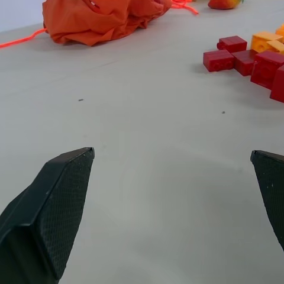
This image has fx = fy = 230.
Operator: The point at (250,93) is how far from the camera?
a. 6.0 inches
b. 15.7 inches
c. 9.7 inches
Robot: c.
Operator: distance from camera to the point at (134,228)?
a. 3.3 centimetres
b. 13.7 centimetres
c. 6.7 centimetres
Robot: b.
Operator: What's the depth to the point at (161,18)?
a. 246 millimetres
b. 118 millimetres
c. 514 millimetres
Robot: c.
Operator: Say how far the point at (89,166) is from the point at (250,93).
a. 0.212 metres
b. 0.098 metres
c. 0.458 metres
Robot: a.
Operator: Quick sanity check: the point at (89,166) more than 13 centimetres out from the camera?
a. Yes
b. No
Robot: b.
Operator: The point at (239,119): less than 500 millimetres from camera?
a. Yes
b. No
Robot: a.
